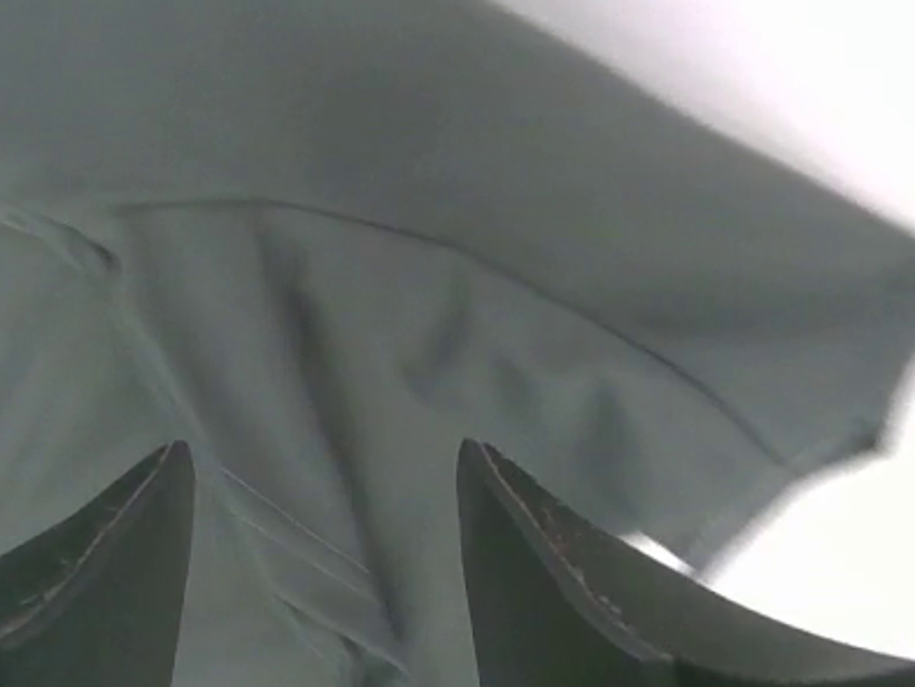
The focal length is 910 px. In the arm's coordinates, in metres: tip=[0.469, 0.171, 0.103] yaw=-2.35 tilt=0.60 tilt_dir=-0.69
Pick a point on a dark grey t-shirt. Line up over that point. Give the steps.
Dark grey t-shirt: at (31, 145)
Where the gripper would land: (344, 347)
Offset right in the picture ≈ -0.077 m
Offset up in the picture ≈ 0.051 m
Picture right, in the arm's axes = (cos(yaw), sin(yaw)) = (cos(-2.35), sin(-2.35)) = (-0.703, -0.711)
Picture up, in the arm's axes = (-sin(yaw), cos(yaw)) = (0.711, -0.703)
Move = offset right × picture right + offset up × picture up = -0.077 × (-0.703, -0.711) + 0.051 × (0.711, -0.703) = (0.090, 0.019) m
New position = tip + move = (0.469, 0.171) + (0.090, 0.019) = (0.559, 0.190) m
Distance to move = √(0.090² + 0.019²) = 0.092 m
Lined up to begin with (within 0.02 m)? 0.092 ≥ 0.02, so no
